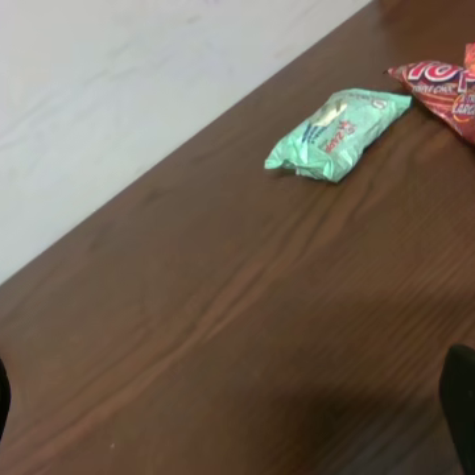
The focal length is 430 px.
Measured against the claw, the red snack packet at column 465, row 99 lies right.
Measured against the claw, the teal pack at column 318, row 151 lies right.
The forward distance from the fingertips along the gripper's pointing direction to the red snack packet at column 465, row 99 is 29 cm.
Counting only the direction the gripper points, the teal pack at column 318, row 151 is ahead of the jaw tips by 31 cm.
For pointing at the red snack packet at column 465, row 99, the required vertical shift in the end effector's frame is up.
